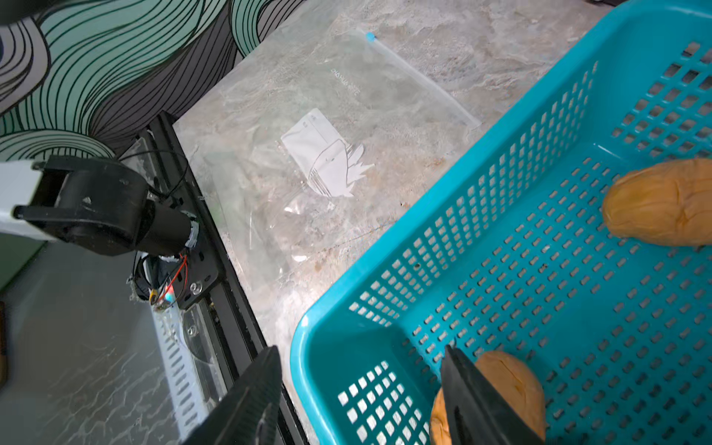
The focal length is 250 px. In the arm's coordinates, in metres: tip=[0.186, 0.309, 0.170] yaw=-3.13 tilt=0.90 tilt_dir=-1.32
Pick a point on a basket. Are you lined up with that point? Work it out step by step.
Basket: pixel (500, 266)
Going straight down, the gripper lands at: (412, 346)
Gap right in the picture ≈ 0.089 m
Gap up in the picture ≈ 0.067 m
Picture right, in the arm's axes = (cos(yaw), sin(yaw)) = (cos(-3.13), sin(-3.13)) = (-1.000, -0.012)
Picture up, in the arm's axes = (-sin(yaw), cos(yaw)) = (0.012, -1.000)
Move = gap right * picture right + gap up * picture up = 0.089 * (-1.000, -0.012) + 0.067 * (0.012, -1.000) = (-0.088, -0.068) m
Target = tip + move = (0.186, 0.309) + (-0.088, -0.068) = (0.098, 0.241) m
Distance to move = sqrt((-0.088)^2 + (-0.068)^2) = 0.111 m
Lined up (within 0.02 m)? 0.111 >= 0.02, so no
